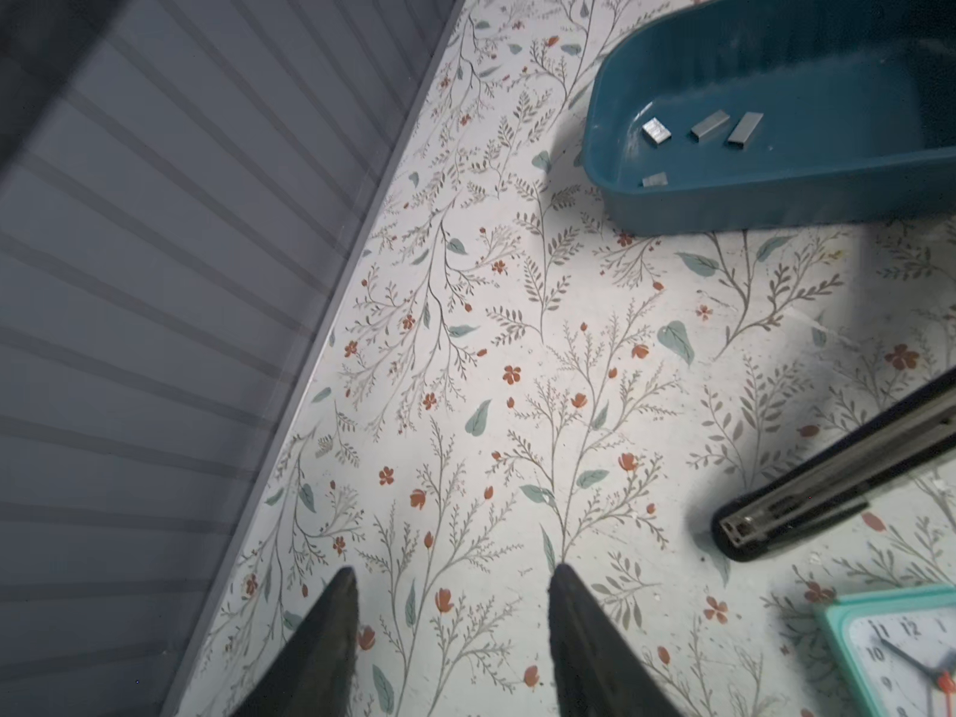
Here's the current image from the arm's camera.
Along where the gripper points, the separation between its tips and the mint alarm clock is 40 mm.
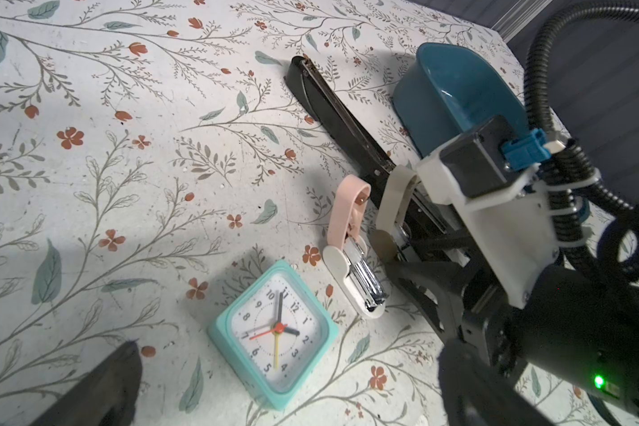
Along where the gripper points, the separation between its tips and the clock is 67 mm.
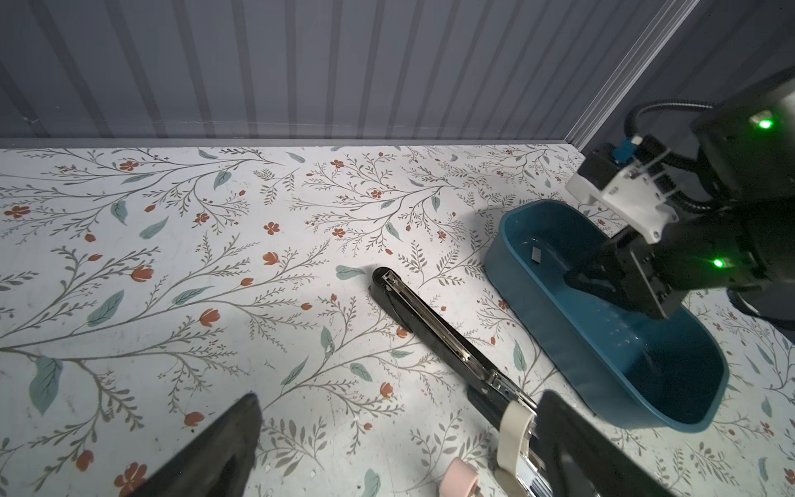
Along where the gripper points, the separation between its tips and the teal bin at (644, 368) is 173 mm.
